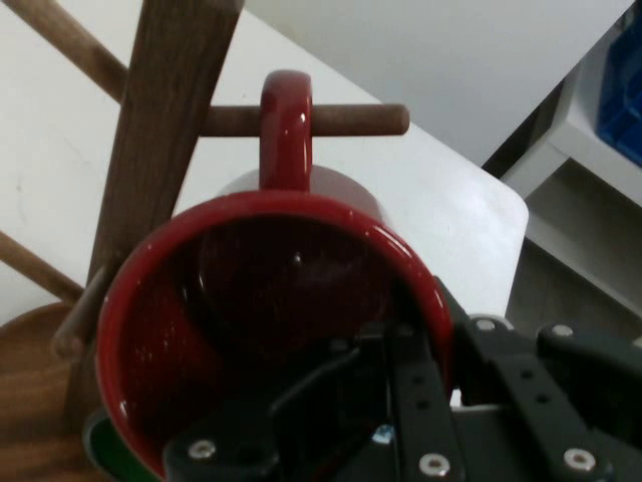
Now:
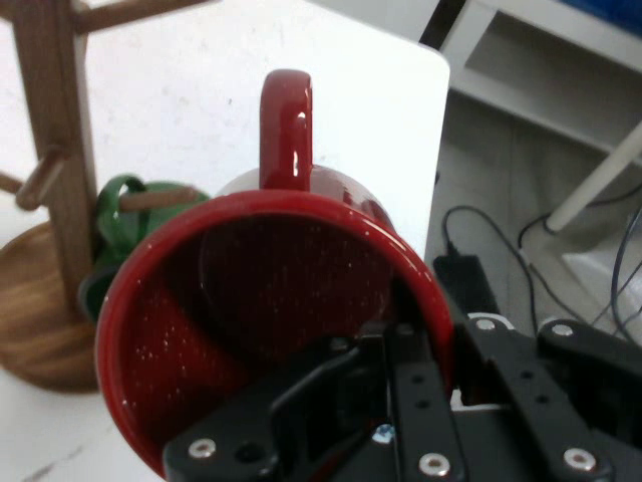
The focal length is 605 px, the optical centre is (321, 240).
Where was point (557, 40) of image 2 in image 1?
[613, 197]
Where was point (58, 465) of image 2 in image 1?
out of view
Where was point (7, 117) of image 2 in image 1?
[56, 168]
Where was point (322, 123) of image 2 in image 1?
hidden
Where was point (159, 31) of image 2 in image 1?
hidden
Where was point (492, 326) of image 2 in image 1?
on the gripper
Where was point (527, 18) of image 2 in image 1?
[596, 172]
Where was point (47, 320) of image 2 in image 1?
[35, 425]
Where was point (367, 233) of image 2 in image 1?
moved
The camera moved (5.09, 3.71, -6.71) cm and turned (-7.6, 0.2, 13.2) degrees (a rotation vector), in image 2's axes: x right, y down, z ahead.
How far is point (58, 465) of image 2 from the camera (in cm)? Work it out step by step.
Match in image 1: out of view, so can't triangulate
Estimated depth: about 39.7 cm
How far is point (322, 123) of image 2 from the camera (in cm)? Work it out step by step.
Match in image 1: hidden, so can't triangulate
Estimated depth: about 62.6 cm
